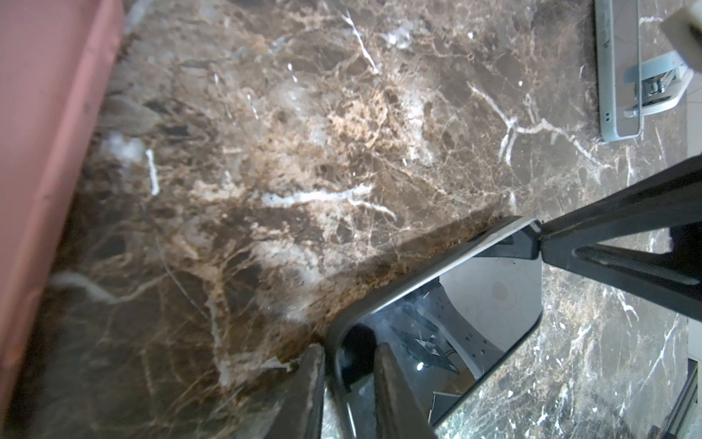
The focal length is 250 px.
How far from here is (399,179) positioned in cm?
11.8

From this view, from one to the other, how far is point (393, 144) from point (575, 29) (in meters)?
0.226

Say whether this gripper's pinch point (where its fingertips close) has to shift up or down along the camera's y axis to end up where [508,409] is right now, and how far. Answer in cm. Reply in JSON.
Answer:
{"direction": "down", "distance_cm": 6.8}

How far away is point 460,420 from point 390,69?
0.181 m

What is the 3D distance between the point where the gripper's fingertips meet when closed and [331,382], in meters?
0.010

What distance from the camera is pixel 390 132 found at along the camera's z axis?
11.5cm

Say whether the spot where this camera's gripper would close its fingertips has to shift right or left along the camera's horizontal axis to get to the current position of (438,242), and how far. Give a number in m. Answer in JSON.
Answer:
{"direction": "right", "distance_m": 0.049}

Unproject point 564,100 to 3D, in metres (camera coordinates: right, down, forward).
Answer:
(0.175, -0.089, 0.198)

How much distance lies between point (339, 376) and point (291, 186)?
6.9cm

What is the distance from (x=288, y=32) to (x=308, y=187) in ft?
0.179

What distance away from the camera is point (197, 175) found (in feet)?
0.259

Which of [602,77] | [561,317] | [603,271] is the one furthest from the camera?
[602,77]

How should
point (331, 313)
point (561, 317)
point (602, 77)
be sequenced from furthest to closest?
point (602, 77)
point (561, 317)
point (331, 313)

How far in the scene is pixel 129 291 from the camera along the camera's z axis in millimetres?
71

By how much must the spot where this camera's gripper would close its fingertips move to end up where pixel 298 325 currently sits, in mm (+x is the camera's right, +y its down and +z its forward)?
(-18, -12, 1)

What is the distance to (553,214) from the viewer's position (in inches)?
7.53

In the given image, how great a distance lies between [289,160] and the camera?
93mm

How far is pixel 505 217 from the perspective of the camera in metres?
0.159

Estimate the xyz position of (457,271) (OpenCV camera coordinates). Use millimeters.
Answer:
(55, 25, 123)

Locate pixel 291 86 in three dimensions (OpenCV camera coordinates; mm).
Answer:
(-21, -47, 93)

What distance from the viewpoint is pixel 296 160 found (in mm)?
94

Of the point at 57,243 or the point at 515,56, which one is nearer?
the point at 57,243

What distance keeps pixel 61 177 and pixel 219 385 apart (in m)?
0.071

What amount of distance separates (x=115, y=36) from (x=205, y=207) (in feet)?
0.153

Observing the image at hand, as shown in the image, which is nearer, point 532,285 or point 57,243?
point 57,243

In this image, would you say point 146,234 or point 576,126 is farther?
point 576,126

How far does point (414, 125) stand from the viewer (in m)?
0.122
